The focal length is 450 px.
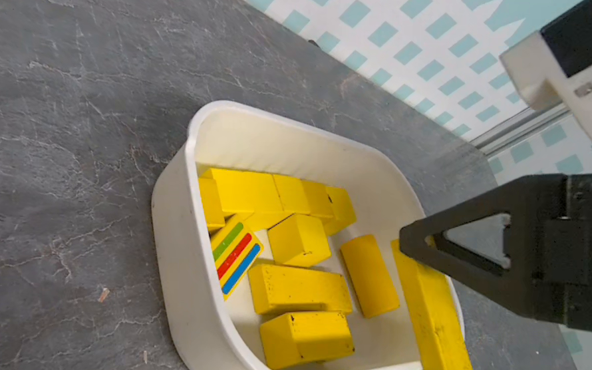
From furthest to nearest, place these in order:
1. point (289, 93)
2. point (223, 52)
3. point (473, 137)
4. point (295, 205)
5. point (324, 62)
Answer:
1. point (473, 137)
2. point (324, 62)
3. point (289, 93)
4. point (223, 52)
5. point (295, 205)

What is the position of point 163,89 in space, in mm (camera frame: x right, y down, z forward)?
(-104, -69, 337)

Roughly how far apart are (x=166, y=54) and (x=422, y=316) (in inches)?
10.30

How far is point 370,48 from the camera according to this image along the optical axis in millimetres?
672

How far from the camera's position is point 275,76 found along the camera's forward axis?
1.548 feet

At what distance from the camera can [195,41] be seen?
15.67 inches

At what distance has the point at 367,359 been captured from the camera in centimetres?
34.9

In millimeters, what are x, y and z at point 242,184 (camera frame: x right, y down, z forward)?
(-39, 0, 306)

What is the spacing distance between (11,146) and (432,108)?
704mm

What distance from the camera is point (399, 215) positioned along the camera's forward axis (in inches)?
16.32

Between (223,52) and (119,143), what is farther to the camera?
(223,52)

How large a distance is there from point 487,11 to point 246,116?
1.642ft

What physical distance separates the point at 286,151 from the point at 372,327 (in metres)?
0.156

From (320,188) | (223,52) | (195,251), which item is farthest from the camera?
(223,52)

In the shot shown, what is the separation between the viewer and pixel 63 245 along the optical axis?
21.8cm

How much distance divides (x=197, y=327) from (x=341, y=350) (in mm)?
123

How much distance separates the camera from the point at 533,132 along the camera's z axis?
2.912 feet

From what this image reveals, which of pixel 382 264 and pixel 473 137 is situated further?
pixel 473 137

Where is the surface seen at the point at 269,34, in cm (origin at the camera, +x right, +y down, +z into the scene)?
(-3.4, -15.1, 50.2)

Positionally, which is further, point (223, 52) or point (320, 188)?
point (223, 52)

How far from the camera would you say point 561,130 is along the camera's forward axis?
34.02 inches

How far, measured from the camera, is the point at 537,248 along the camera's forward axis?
9.39 inches

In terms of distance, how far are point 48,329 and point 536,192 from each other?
9.44 inches
